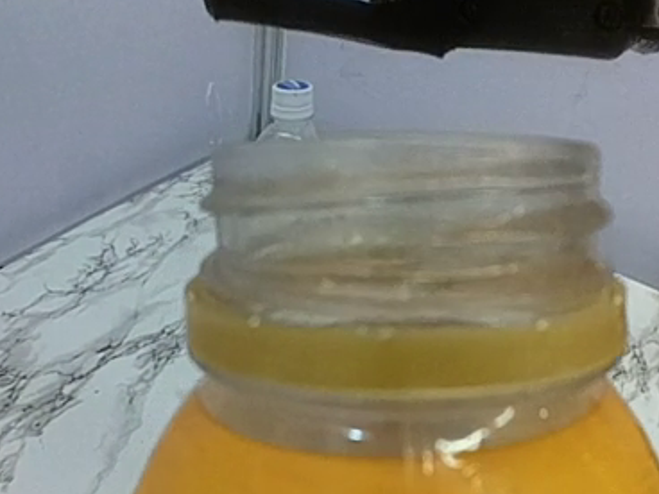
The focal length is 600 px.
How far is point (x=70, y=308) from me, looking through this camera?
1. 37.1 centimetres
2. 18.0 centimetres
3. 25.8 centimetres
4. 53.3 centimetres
4. 53.3 centimetres

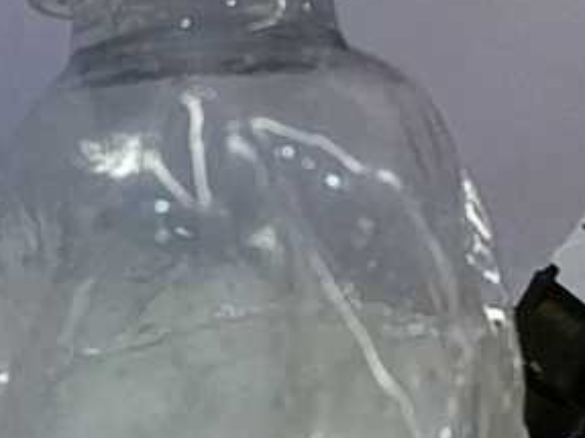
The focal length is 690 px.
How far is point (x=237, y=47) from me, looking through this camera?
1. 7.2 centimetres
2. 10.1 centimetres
1. 7.2 centimetres

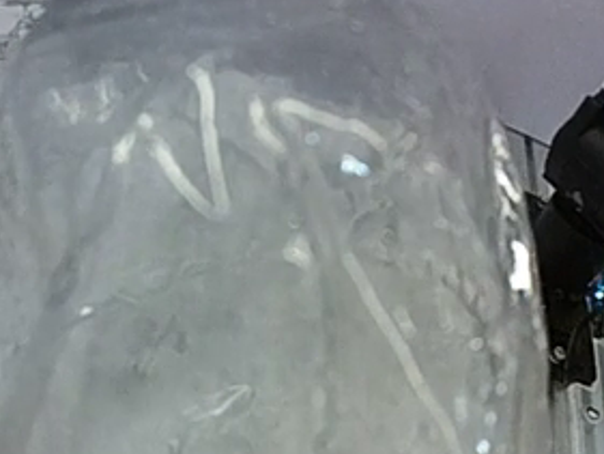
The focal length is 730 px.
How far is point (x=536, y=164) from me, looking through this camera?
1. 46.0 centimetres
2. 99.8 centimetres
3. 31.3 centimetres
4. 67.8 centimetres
4. 67.8 centimetres

